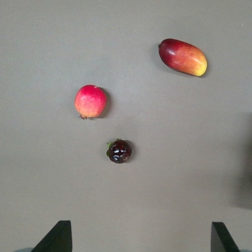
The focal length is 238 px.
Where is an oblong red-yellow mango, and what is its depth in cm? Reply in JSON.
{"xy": [183, 57], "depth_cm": 53.7}
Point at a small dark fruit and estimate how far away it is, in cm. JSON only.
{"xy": [119, 151], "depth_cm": 58.9}
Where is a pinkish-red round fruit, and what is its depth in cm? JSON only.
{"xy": [90, 101], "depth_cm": 56.3}
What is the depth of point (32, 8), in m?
0.601
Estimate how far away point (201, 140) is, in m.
0.614
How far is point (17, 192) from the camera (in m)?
0.686
